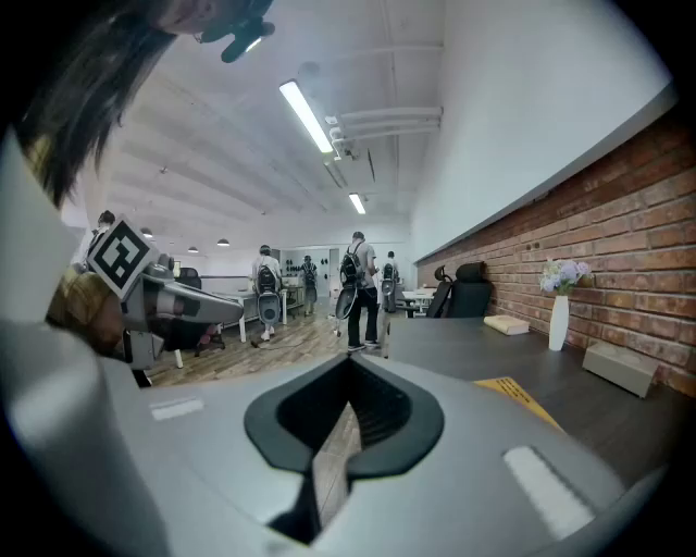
Estimate how far from the lens pixel (429, 207) is.
a. 2.6 metres
b. 0.8 metres
c. 0.5 metres
d. 1.4 metres
Answer: a
Which lies at the greater depth: pixel (440, 337) or pixel (409, 176)?
a. pixel (440, 337)
b. pixel (409, 176)
Answer: b
Which of these is closer to the viewer: pixel (331, 281) or pixel (246, 288)?
a. pixel (246, 288)
b. pixel (331, 281)
Answer: a
